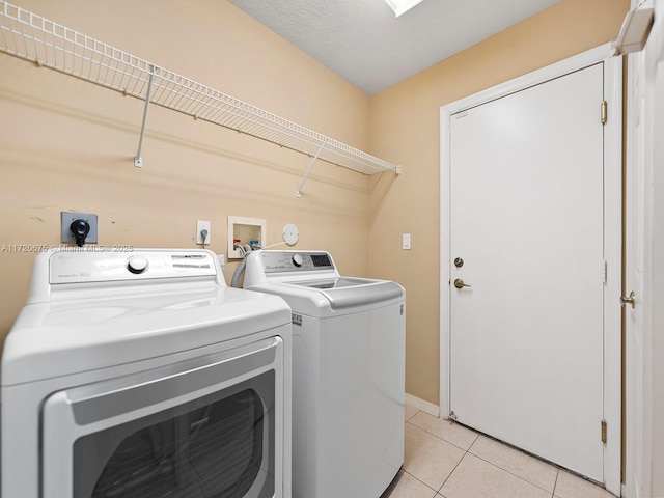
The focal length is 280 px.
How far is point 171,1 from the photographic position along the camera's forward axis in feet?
4.49

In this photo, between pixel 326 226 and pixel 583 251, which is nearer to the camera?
pixel 583 251

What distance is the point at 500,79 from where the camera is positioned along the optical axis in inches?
69.6

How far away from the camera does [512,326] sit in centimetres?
170

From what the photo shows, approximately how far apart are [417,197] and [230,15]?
1.66m

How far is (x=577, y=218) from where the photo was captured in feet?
4.89

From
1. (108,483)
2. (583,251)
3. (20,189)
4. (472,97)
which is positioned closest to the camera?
(108,483)

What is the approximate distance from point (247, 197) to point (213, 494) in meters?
1.35

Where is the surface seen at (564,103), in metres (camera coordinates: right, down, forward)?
(1.28, -0.80, 1.53)

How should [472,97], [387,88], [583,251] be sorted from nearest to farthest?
[583,251]
[472,97]
[387,88]

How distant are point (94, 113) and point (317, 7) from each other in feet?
4.26

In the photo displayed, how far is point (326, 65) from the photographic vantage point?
6.95ft

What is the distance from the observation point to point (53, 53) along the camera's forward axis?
1.08 metres

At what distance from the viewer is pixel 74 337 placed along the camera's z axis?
0.53m

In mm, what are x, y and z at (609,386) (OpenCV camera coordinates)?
(1386, 687, 1388)

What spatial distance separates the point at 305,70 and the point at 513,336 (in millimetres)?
2244

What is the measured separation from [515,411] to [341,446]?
4.02ft

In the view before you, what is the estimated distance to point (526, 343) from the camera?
165 cm

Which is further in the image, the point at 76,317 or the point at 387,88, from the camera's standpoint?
the point at 387,88

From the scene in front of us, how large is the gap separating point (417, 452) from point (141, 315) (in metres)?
1.72

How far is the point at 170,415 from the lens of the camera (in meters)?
0.64

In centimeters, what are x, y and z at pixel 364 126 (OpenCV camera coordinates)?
(29, -111, 250)
